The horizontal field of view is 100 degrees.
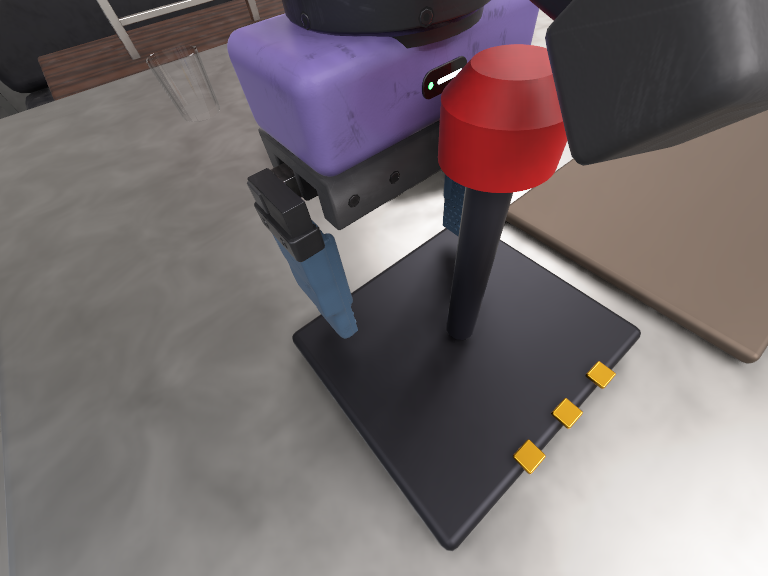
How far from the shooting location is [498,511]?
0.160m

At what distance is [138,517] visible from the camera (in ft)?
0.562

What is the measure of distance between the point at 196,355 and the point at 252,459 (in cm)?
8.6

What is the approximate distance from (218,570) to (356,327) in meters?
0.133

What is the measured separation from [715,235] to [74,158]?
66.0cm

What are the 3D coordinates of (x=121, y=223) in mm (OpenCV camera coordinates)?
(-258, -63, 319)

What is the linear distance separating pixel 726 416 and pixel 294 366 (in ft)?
0.813

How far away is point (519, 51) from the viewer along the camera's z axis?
8.4cm

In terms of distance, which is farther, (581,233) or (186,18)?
(186,18)

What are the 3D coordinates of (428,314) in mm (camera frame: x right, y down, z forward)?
(28, 17, 203)

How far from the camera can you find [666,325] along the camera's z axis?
20.9cm

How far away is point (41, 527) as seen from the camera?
172 millimetres

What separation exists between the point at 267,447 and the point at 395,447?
78mm

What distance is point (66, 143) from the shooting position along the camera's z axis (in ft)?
1.411

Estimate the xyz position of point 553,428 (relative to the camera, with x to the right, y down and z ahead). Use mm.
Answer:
(83, 69, 160)

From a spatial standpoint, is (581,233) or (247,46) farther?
(581,233)

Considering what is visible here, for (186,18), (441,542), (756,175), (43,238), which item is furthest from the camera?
(186,18)

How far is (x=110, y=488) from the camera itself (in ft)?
0.592

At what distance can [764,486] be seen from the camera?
15.6cm

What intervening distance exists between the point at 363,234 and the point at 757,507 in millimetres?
276

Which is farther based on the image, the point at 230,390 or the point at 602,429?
the point at 230,390

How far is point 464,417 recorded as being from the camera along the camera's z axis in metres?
0.166

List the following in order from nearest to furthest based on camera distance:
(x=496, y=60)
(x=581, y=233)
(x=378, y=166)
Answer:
(x=496, y=60) → (x=378, y=166) → (x=581, y=233)
